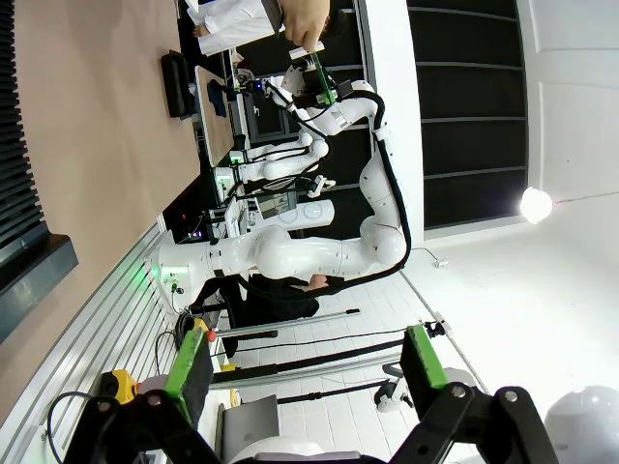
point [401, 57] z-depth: 4.27 m
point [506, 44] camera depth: 4.57 m
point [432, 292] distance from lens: 4.31 m
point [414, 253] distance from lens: 5.28 m
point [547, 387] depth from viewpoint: 2.53 m
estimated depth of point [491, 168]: 5.39 m
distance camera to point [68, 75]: 0.34 m
